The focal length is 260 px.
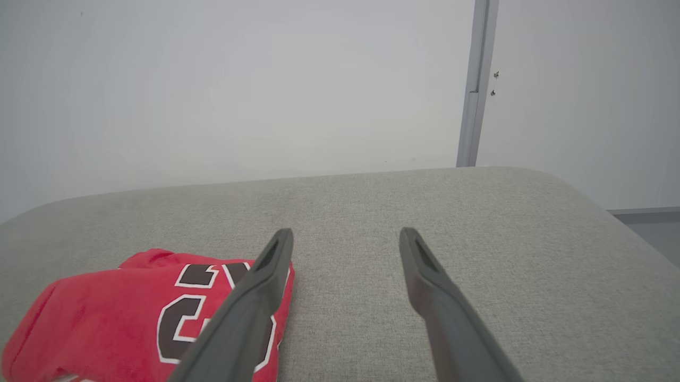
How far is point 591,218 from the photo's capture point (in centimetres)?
30.7

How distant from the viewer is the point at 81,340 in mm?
183

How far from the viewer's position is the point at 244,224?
0.344m

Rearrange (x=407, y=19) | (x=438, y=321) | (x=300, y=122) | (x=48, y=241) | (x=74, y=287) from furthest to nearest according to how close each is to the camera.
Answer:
(x=300, y=122) → (x=407, y=19) → (x=48, y=241) → (x=74, y=287) → (x=438, y=321)

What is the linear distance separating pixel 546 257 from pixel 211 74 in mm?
661

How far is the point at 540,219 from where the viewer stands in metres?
0.311

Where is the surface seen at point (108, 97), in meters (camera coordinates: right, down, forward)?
(-0.543, -0.217, 0.605)

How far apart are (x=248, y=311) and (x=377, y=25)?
0.580 metres

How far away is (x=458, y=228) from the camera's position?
0.302m

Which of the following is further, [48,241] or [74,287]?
[48,241]

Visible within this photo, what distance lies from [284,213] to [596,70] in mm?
760

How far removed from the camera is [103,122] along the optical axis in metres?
0.634

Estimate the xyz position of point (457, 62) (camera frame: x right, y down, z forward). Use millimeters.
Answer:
(245, -263, 541)

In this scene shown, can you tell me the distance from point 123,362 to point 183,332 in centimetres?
4.9

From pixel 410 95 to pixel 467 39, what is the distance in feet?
0.488

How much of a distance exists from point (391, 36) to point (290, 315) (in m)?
0.533

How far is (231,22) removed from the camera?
52.5cm

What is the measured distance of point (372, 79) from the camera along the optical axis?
565 mm

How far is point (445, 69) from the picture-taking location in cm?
54.8

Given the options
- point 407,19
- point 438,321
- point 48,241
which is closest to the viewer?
point 438,321

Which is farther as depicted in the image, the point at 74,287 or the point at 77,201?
the point at 77,201

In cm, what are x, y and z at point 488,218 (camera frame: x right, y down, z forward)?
(18.1, 3.5, 31.7)

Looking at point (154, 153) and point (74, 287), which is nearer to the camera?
point (74, 287)
